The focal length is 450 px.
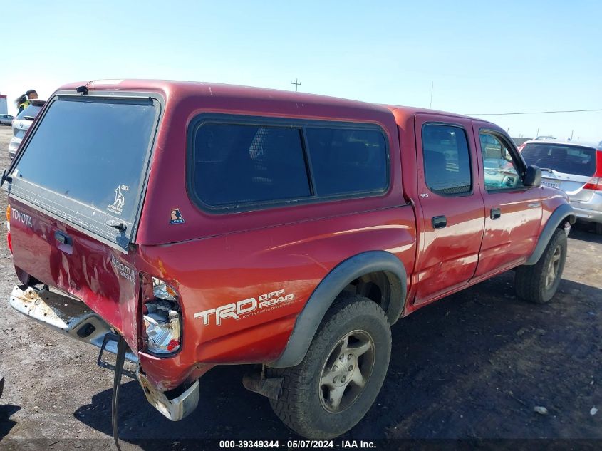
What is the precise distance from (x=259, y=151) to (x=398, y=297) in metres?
1.45

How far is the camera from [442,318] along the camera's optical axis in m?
4.50

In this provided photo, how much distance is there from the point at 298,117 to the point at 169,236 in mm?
1034

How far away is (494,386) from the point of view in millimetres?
3367

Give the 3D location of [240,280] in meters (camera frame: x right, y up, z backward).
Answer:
(-0.28, -0.25, -2.05)

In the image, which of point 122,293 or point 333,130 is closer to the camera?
point 122,293

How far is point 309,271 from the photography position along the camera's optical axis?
7.67ft

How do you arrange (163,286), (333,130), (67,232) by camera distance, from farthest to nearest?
(333,130), (67,232), (163,286)

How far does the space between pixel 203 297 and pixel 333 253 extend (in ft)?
2.71

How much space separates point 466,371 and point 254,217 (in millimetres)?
2387

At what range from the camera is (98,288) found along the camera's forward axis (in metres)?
2.21

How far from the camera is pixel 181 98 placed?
6.64ft

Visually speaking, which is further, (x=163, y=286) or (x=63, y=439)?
(x=63, y=439)

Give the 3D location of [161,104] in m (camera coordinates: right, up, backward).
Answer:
(-0.64, 0.55, -2.05)

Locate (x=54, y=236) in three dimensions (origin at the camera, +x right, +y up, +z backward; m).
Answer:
(-1.33, -0.06, -2.42)

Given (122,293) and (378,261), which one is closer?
(122,293)

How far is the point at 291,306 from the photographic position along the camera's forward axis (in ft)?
7.52

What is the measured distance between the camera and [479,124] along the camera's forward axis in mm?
3910

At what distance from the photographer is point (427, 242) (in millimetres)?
3186

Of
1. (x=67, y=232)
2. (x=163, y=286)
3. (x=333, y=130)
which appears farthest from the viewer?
(x=333, y=130)

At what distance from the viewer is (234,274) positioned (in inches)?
80.0

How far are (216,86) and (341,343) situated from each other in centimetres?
161

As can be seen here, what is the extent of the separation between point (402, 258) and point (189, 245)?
156 cm
